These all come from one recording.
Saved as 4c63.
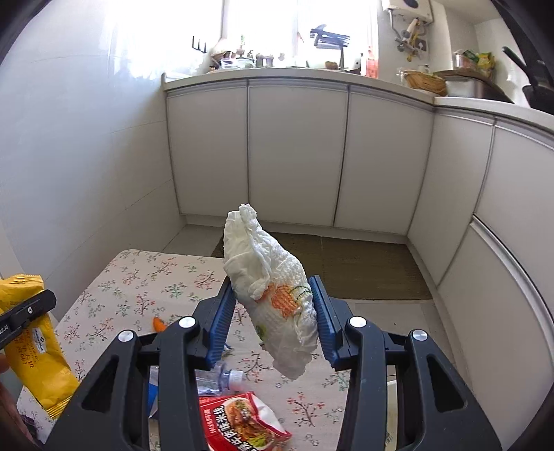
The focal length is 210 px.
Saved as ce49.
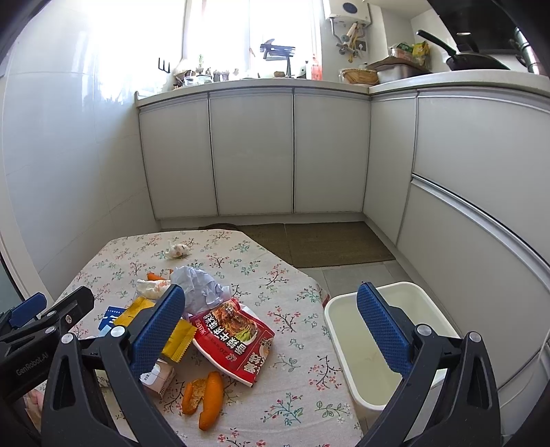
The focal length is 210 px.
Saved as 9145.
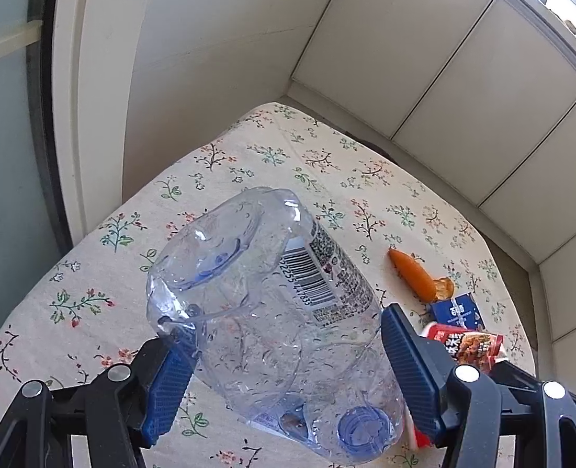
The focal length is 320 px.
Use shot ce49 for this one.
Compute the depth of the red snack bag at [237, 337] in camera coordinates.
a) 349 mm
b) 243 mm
b
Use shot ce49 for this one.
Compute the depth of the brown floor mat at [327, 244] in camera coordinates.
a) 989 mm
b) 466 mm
a
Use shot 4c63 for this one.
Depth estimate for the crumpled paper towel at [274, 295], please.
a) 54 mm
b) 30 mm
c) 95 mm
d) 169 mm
c
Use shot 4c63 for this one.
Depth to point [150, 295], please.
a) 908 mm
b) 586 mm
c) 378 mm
c
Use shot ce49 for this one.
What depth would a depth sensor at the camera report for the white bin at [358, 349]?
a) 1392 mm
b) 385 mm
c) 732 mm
b
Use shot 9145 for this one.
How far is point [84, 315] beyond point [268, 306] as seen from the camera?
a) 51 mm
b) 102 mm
b
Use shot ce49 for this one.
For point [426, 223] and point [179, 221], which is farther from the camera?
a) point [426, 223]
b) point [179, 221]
b
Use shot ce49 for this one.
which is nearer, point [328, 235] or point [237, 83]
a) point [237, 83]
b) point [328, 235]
a
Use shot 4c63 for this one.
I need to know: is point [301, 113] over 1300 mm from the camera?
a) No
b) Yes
a
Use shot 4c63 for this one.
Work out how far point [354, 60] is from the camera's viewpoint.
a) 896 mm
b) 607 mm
a
